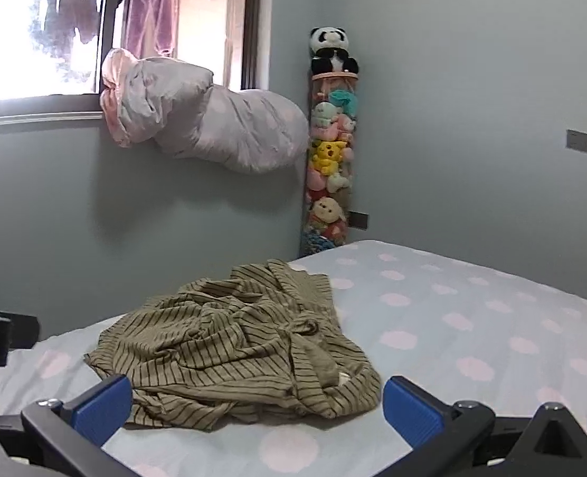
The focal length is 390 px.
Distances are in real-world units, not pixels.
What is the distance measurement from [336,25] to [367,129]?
2.157 ft

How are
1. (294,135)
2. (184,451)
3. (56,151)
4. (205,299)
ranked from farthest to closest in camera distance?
(294,135), (56,151), (205,299), (184,451)

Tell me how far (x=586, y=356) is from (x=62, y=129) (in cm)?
157.9

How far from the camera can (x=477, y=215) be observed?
5.746ft

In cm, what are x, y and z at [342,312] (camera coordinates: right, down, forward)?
(9.7, 14.2, 75.9)

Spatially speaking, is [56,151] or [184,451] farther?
[56,151]

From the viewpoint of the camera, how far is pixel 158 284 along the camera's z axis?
1549 mm

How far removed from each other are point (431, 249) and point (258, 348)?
1650 mm

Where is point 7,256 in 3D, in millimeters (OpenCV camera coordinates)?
(-926, 33, 1047)

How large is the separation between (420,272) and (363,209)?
3.761 feet

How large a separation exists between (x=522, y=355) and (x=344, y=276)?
46.9 centimetres

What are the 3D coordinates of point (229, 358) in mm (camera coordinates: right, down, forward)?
(-72, 136, 433)

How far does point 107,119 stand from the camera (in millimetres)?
1189

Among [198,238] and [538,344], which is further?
[198,238]

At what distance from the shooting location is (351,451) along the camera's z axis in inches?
13.75

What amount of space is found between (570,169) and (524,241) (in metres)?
0.409

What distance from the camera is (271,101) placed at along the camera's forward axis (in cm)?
177.0

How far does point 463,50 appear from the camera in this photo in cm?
166.4

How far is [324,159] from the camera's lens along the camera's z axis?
2.027 meters

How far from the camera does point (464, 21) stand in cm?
162.3

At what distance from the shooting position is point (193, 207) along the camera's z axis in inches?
63.98

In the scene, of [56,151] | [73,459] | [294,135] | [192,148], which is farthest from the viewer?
[294,135]

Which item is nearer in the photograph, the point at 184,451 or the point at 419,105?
the point at 184,451
